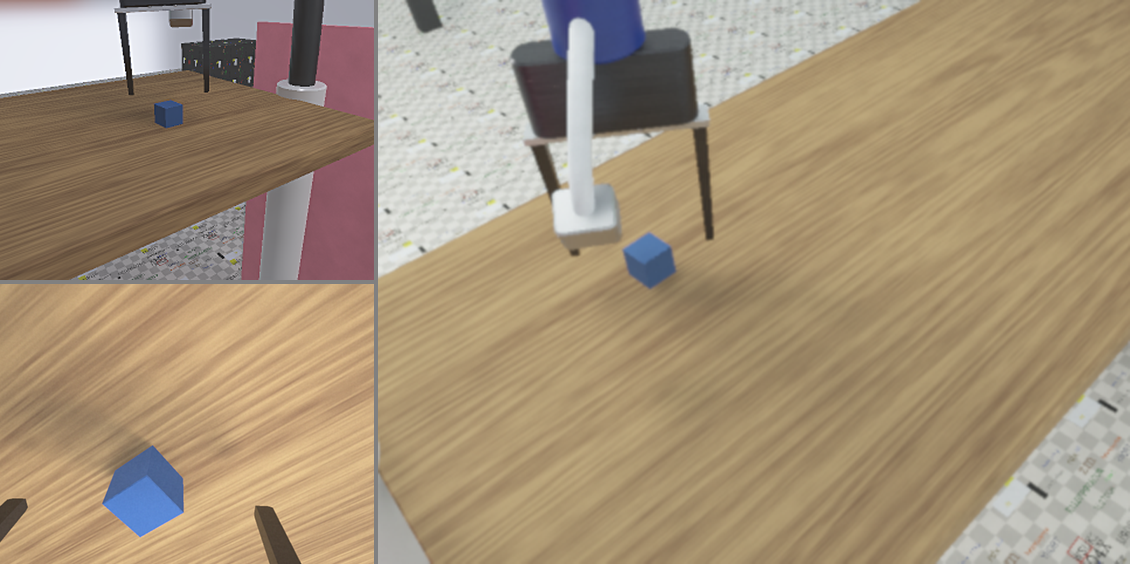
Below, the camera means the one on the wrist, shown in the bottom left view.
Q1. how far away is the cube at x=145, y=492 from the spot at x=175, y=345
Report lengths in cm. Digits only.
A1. 7.5

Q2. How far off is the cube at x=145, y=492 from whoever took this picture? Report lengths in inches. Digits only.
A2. 5.0

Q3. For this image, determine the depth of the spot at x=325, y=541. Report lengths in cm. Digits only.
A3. 18.7

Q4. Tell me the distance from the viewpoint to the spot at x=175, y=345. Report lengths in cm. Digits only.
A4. 12.7

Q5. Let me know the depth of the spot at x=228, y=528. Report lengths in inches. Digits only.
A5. 7.1

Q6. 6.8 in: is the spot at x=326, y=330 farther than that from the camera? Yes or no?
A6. no

